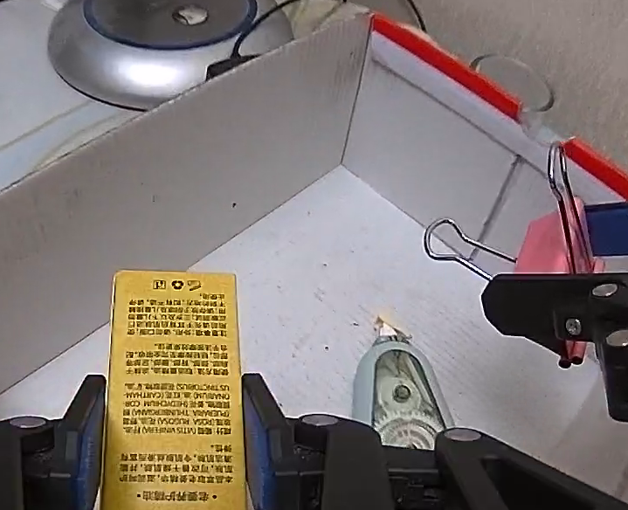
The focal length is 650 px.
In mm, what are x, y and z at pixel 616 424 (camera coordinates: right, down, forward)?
(170, 92, 326)

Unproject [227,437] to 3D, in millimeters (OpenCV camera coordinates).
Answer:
(-17, 38, 133)

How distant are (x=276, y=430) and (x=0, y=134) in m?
0.351

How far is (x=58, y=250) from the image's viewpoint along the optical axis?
0.247m

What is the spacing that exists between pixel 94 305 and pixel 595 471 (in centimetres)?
26.6

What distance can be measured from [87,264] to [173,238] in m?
0.053

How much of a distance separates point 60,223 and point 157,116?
0.058 m

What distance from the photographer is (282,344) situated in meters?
0.320

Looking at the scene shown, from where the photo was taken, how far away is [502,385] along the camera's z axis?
0.329 metres

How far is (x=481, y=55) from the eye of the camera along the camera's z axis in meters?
0.561

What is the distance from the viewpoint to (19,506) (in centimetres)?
7.2

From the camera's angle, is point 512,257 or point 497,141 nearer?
point 497,141

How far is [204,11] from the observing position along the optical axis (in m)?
0.448

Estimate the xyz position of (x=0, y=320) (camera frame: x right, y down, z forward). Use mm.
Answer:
(-125, 28, 242)

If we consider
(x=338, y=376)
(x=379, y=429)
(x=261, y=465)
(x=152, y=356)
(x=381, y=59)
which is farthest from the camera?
(x=381, y=59)

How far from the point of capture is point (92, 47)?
0.414 metres

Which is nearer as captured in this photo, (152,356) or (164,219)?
(152,356)

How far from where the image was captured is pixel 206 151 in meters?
0.292

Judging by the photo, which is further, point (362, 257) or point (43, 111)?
point (43, 111)

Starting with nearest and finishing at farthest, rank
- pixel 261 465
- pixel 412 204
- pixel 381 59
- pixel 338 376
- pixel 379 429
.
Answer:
pixel 261 465, pixel 379 429, pixel 338 376, pixel 381 59, pixel 412 204

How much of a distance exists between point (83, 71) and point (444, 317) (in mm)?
284

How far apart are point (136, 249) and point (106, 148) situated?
0.065 metres

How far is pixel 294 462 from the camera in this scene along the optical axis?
0.104 meters
